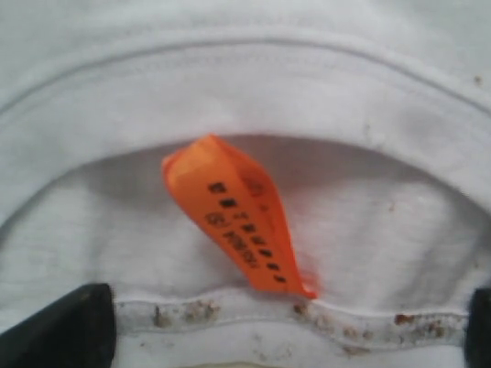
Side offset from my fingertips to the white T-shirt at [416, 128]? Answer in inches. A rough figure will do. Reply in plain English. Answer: The arm's lateral step to align the jaws with the white T-shirt at [416, 128] is 1 in right.
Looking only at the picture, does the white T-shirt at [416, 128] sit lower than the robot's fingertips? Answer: No.
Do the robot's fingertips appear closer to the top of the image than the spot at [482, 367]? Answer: Yes.
